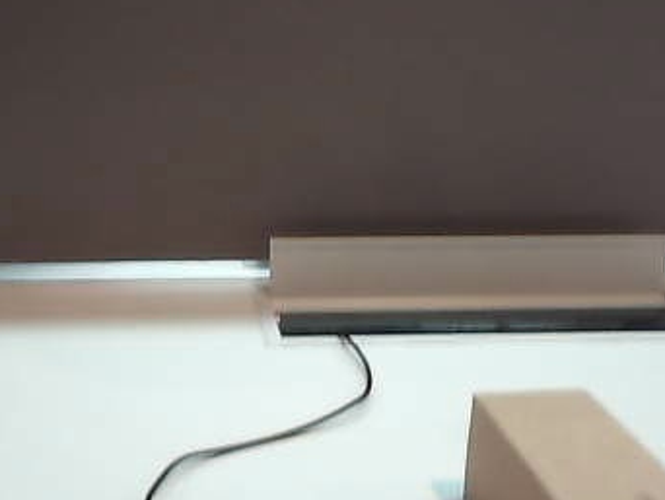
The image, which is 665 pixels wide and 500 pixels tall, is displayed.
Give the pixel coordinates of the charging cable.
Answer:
[247,446]

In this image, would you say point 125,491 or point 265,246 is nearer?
point 125,491

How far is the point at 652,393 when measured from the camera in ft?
2.209

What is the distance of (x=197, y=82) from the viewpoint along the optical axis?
77.4 cm

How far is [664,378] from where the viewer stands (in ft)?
2.287

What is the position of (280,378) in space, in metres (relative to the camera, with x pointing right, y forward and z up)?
(-0.038, 0.657, -0.096)

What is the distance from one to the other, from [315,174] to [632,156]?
11.87 inches

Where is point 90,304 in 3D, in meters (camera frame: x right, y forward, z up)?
(-0.218, 0.779, -0.049)

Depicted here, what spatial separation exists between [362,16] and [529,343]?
1.028 ft

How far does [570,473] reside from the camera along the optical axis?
0.429 metres

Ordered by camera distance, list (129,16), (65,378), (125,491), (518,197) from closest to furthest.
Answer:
(125,491) → (65,378) → (129,16) → (518,197)

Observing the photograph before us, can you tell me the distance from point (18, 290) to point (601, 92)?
570 mm

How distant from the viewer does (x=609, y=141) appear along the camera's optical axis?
0.859m

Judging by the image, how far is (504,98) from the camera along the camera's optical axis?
0.826m

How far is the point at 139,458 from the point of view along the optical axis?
539 millimetres

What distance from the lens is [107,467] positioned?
526 mm

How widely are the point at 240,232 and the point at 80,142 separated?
170mm

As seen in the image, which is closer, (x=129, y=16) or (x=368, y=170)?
(x=129, y=16)
